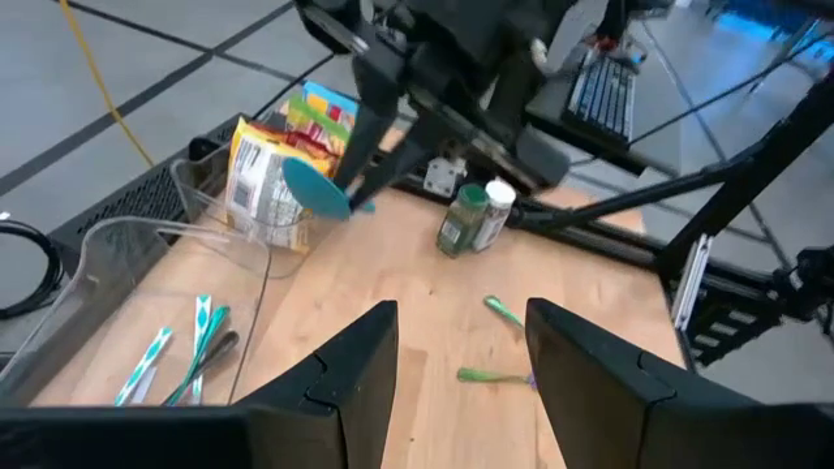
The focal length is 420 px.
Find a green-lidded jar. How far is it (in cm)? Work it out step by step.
Position in the image: (464, 215)
Edges: (446, 253), (479, 186)
Apparent span = √((479 − 446)² + (253 − 186)²) = 75 px
True span ≈ 11.2 cm
Depth = focal length × true span ÷ apparent span = 420 × 11.2 ÷ 75 = 62.7 cm
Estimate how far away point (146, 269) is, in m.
0.489
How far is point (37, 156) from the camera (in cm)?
165.4
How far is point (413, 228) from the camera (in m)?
0.660
